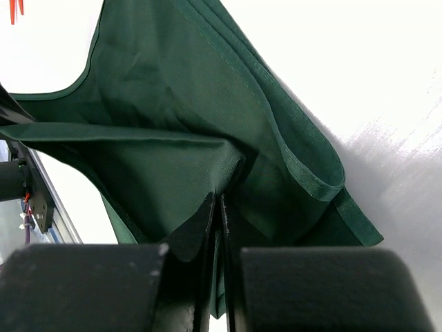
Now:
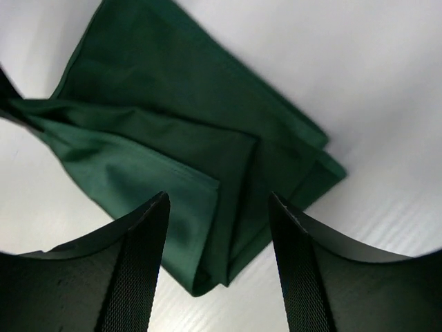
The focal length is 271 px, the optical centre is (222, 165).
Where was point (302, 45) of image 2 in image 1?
out of view
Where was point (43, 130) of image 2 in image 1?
moved
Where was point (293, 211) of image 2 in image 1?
on the gripper
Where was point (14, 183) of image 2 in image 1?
hidden
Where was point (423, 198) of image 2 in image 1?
out of view
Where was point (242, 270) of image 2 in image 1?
hidden
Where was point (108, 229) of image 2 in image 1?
on the gripper
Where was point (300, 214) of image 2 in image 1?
on the gripper
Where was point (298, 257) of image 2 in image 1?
on the gripper
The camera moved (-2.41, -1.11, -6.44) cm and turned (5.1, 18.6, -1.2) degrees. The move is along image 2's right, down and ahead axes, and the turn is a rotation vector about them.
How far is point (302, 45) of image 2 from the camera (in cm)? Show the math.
Same point in image 1: out of view, so can't triangulate
Depth ≈ 18.3 cm
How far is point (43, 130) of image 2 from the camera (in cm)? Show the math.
Same point in image 1: it moved, so can't triangulate
Depth ≈ 22.2 cm
